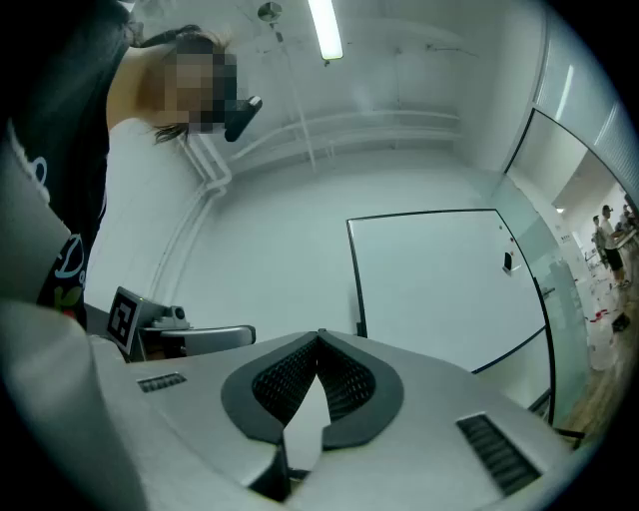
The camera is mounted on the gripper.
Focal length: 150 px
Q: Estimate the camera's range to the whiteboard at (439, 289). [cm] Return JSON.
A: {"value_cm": 52}
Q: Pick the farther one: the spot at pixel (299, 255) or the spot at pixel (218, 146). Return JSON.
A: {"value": "spot at pixel (218, 146)"}
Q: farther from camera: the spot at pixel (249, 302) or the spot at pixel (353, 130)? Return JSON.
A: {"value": "spot at pixel (353, 130)"}
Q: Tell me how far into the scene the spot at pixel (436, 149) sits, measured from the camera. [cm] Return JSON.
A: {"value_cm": 158}
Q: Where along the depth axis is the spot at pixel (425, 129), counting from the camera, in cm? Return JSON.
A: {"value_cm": 130}
